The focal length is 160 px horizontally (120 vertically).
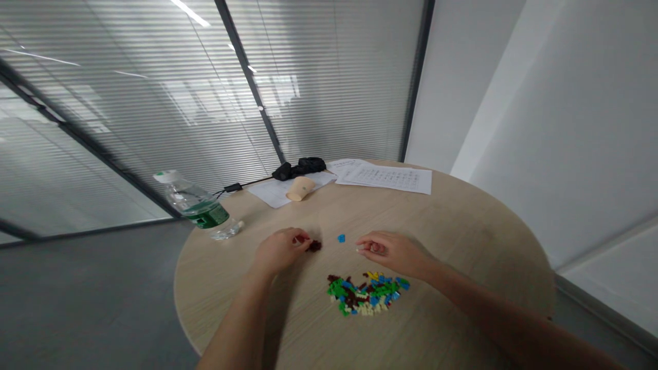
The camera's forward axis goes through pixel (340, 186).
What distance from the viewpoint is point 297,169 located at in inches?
26.88

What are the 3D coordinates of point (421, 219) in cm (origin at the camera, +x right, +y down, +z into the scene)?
(20.7, 11.3, 41.9)

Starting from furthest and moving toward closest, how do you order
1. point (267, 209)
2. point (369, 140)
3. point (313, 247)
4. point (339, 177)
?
point (369, 140), point (339, 177), point (267, 209), point (313, 247)

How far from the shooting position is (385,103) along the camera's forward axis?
1.318 metres

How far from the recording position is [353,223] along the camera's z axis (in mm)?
418

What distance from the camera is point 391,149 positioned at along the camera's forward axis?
1.502 meters

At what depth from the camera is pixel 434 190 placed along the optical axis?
53.4 cm

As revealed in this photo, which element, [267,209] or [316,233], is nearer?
[316,233]

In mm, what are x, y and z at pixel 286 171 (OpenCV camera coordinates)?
(-213, -76, 649)

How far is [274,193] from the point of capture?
575 mm

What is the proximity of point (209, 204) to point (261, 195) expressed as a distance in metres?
0.224

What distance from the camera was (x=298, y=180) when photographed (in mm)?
529

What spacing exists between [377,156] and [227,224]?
134.7cm

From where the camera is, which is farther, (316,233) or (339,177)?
(339,177)

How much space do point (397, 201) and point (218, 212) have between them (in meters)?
0.456

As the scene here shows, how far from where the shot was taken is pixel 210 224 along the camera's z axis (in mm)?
345

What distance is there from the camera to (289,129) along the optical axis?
2.182 m

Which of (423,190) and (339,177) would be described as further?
(339,177)

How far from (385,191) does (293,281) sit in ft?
1.323

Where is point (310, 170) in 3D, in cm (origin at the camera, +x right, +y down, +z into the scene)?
(-12.6, -8.7, 68.6)

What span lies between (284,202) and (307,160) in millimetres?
267

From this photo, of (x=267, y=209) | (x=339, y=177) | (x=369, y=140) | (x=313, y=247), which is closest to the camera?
(x=313, y=247)

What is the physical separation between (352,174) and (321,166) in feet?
0.474
